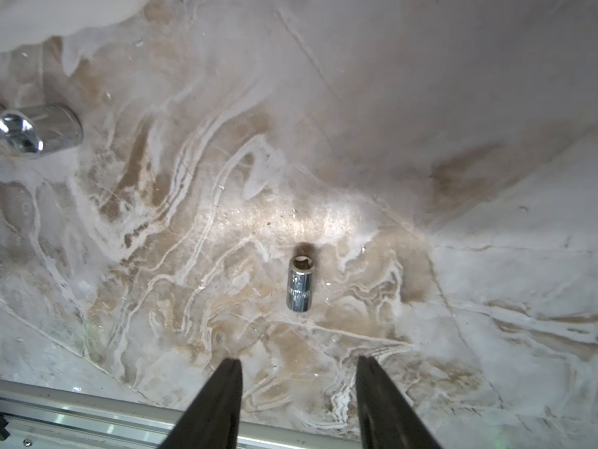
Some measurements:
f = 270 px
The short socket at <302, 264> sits 5cm from the gripper's fingertips.
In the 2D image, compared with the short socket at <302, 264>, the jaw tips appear lower.
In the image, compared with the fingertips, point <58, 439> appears lower.
